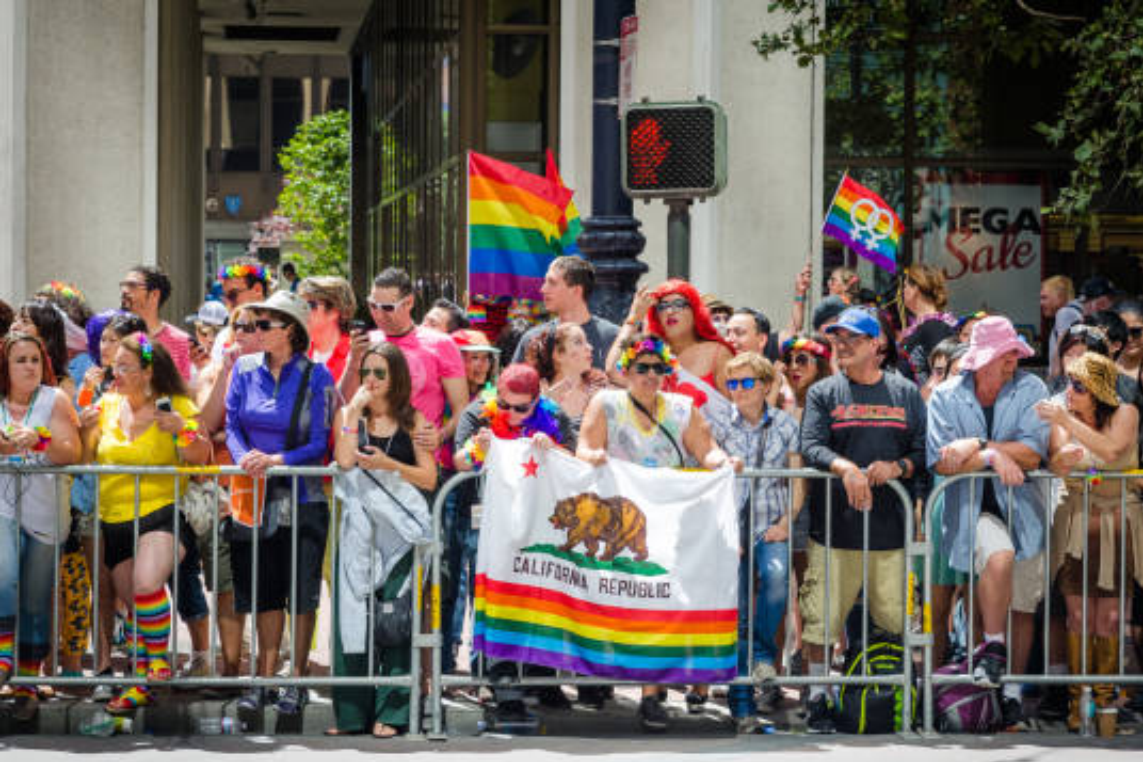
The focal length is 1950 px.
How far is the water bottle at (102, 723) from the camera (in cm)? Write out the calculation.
Edge pixels: (79, 725), (132, 725)
Actual size ≈ 25.7 cm
Apparent size = 132 - 79 = 53 px
Depth = focal length · actual size / apparent size = 1950 · 25.7 / 53 = 945.6 cm
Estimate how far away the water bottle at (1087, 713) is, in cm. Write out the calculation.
Edge pixels: (1087, 685), (1089, 736)
Actual size ≈ 25.6 cm
Apparent size = √((1089 - 1087)² + (736 - 685)²) = 51 px
Depth = focal length · actual size / apparent size = 1950 · 25.6 / 51 = 978.8 cm
